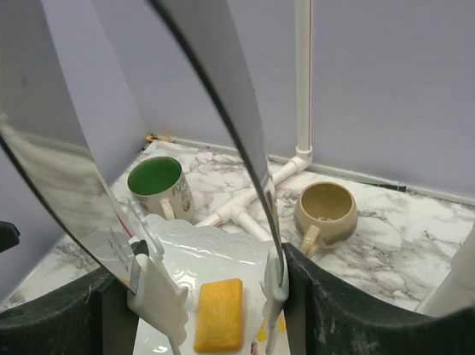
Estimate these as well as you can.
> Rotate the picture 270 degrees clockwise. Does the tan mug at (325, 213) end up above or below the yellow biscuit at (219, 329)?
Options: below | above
above
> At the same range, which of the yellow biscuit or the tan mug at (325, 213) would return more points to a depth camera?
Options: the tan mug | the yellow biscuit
the tan mug
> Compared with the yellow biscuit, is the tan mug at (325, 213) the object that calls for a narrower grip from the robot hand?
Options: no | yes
no
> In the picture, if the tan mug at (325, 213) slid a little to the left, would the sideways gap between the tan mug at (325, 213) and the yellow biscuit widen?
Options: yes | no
no
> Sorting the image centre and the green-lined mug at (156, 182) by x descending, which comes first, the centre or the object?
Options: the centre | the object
the centre
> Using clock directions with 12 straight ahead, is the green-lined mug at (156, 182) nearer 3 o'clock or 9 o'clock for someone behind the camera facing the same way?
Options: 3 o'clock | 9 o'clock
9 o'clock
